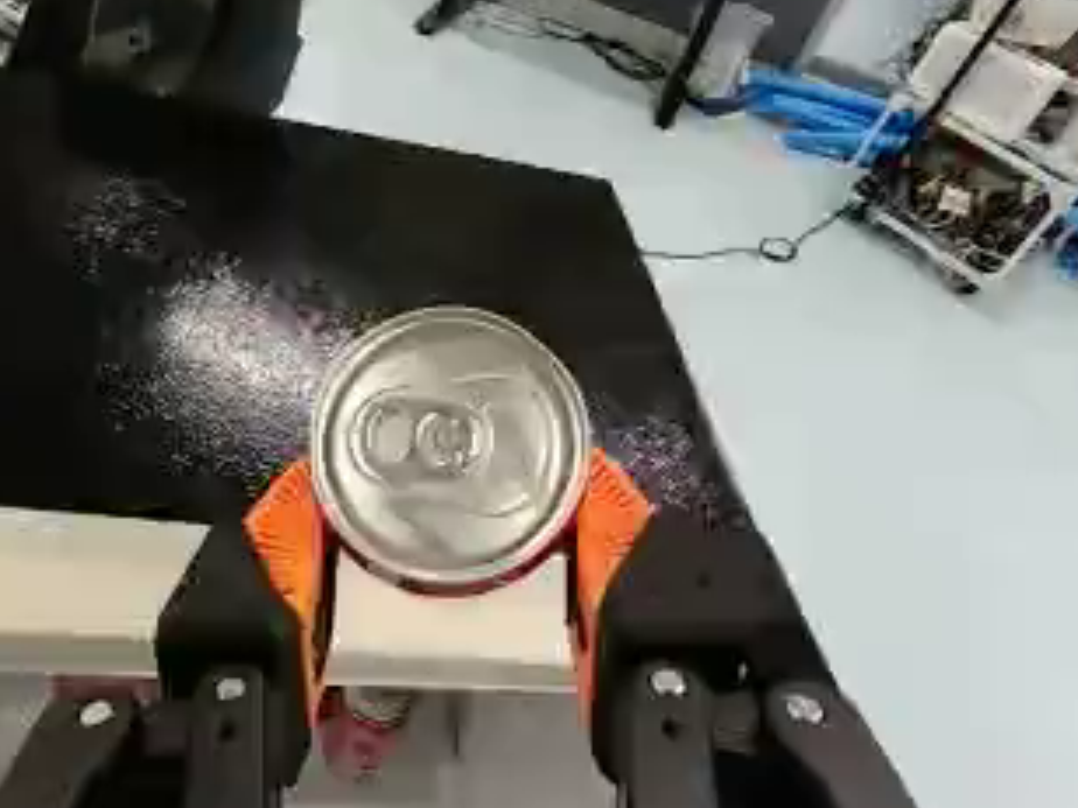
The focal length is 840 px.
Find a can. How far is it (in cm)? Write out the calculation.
Pixel: (453, 421)
Edges: (451, 309), (451, 592)
Apparent size = 592 - 309 = 283 px
True size: about 5.9 cm
Depth = focal length * true size / apparent size = 840 * 5.9 / 283 = 17.5 cm
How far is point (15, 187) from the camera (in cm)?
46.3
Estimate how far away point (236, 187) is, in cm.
51.2
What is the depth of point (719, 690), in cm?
13.4
